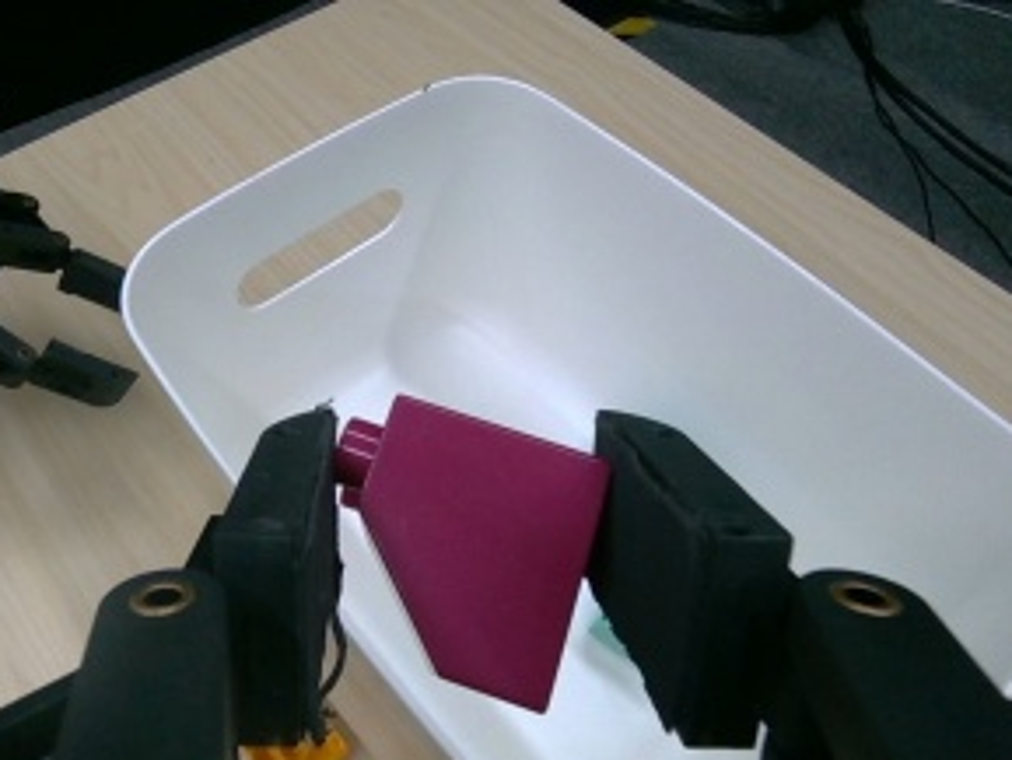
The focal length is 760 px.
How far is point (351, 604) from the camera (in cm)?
33.9
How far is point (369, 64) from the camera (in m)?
0.533
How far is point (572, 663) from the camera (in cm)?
32.5
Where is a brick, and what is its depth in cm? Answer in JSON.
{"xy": [481, 541], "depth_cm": 9.1}
